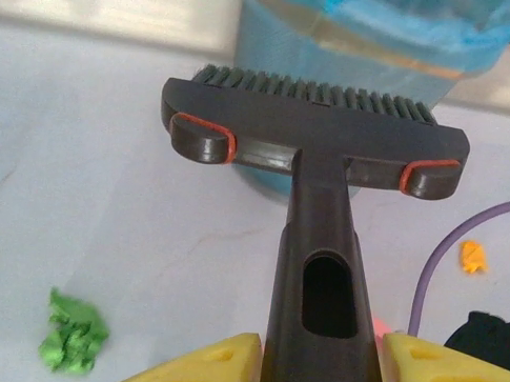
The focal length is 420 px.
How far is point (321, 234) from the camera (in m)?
0.110
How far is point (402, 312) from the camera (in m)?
0.498
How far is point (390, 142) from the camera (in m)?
0.175
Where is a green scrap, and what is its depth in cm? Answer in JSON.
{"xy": [68, 349], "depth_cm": 34.9}
